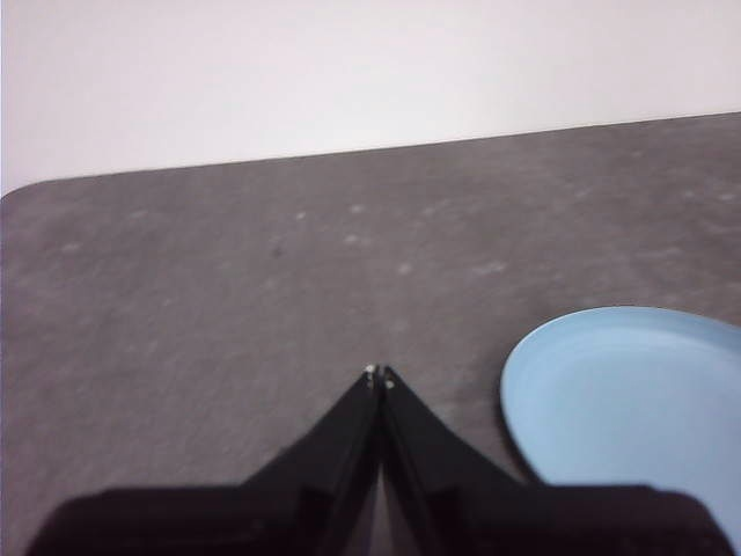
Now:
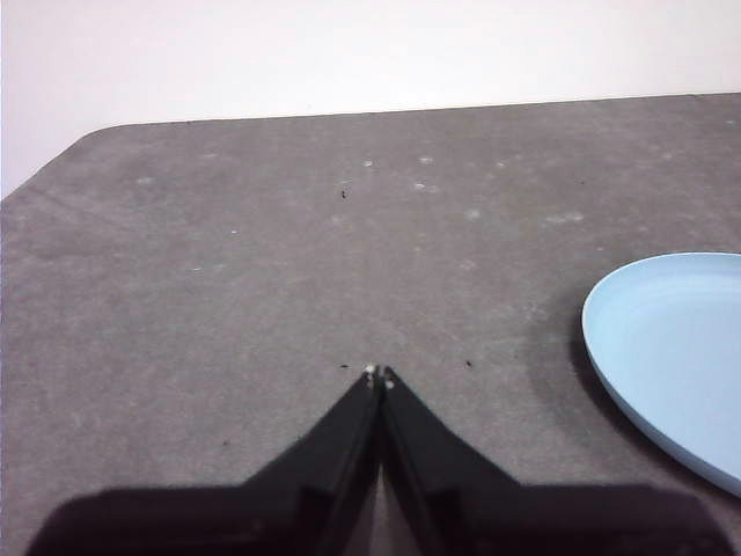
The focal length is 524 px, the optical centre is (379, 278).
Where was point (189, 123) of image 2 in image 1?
[115, 175]
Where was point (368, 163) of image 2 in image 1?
[301, 216]
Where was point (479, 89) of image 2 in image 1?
[406, 130]
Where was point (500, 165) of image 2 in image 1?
[427, 211]
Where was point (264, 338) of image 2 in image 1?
[202, 425]
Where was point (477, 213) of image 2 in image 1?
[407, 267]
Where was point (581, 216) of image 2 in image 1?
[503, 265]
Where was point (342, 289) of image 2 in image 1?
[278, 361]
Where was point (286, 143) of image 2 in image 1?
[218, 195]
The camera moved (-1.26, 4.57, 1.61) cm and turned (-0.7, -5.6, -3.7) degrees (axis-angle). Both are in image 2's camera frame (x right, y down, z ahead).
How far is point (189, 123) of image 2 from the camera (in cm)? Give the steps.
In image 1: (115, 175)
Lens distortion: small
Without the rotation = (115, 175) rotated by (0.7, 5.6, 3.7) degrees = (183, 158)
Shift in y = 158 - 123 = 35 px
Pixels from centre = 158 - 278 = -120 px
Depth = (focal length * move down - pixels from centre * move ahead) / shift = (524 * 4.57 - (-120) * 1.61) / 35 = (2394.68 - (-193.2)) / 35 = 2587.88 / 35 = 73.9 cm
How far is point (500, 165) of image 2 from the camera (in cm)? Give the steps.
In image 1: (427, 211)
Lens distortion: small
Without the rotation = (427, 211) rotated by (0.7, 5.6, 3.7) degrees = (484, 208)
Shift in y = 208 - 165 = 43 px
Pixels from centre = 208 - 278 = -70 px
Depth = (focal length * move down - pixels from centre * move ahead) / shift = (524 * 4.57 - (-70) * 1.61) / 43 = (2394.68 - (-112.7)) / 43 = 2507.38 / 43 = 58.3 cm
